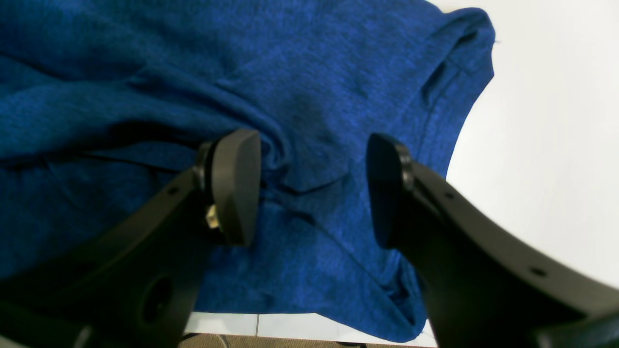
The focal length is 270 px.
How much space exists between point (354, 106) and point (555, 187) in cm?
15.1

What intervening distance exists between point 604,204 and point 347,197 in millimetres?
185

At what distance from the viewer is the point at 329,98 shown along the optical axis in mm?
150

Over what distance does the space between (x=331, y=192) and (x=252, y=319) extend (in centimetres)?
9.7

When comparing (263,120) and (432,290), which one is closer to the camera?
(432,290)

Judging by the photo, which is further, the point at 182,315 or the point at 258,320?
the point at 258,320

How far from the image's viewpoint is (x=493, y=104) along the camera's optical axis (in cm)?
16.7

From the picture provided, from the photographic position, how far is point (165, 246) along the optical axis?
0.068 metres

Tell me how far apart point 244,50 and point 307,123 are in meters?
0.052

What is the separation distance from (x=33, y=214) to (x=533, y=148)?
282 millimetres

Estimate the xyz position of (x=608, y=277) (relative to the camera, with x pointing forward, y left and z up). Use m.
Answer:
(0.189, -0.218, -0.075)

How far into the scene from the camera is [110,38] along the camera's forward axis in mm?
130

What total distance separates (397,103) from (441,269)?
0.108 metres

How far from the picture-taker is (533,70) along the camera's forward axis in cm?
16.7

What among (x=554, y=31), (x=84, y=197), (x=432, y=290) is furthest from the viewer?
(x=554, y=31)

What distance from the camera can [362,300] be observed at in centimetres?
16.1

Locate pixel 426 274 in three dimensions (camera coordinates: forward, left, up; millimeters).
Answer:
(77, -34, -29)

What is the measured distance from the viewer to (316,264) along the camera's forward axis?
15.6 cm

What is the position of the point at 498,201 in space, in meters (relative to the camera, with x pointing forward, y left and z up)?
(0.175, -0.126, -0.018)

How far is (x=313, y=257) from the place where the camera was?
15.6cm

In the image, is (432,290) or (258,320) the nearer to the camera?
(432,290)

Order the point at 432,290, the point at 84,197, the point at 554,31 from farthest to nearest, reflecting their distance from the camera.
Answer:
the point at 554,31 > the point at 84,197 > the point at 432,290

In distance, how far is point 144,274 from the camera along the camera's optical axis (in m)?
0.061
